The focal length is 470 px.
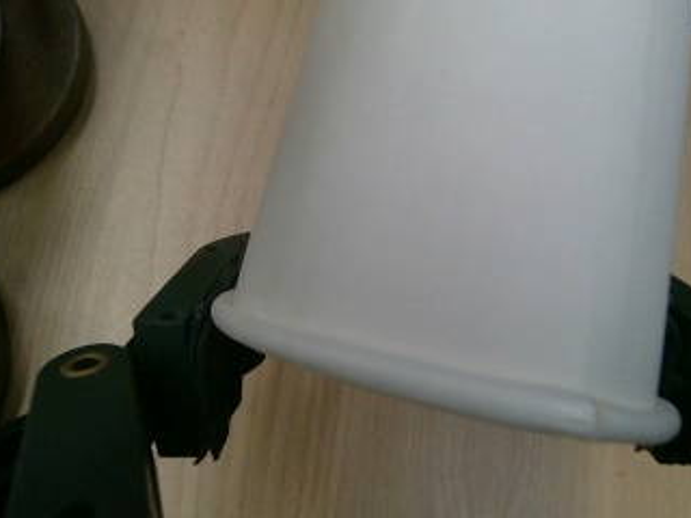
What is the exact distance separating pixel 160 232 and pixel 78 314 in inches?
1.36

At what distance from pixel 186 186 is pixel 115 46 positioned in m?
0.06

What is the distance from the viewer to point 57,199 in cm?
15.2

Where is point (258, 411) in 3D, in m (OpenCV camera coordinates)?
(-0.027, 0.048, 0.147)

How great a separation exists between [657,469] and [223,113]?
0.663 ft

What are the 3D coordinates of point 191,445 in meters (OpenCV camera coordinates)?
(-0.024, 0.029, 0.074)

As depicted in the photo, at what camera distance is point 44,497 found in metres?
0.05

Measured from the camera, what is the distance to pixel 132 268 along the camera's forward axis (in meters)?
0.15

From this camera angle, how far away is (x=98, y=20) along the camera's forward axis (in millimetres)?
168

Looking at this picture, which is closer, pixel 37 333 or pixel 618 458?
pixel 37 333

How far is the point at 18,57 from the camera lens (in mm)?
150

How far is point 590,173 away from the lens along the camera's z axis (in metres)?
0.06

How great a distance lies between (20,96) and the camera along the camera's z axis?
5.79 inches

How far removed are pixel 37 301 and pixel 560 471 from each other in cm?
17.9

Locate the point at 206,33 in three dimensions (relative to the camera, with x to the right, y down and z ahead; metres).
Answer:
(-0.051, -0.083, 0.174)

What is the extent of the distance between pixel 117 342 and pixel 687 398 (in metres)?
0.14

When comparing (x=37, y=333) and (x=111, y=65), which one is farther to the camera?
(x=111, y=65)

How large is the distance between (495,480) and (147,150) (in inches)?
6.35

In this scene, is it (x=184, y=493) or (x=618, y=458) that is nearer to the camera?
(x=184, y=493)

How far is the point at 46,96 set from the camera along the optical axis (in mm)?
149

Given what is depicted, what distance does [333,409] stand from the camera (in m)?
0.15
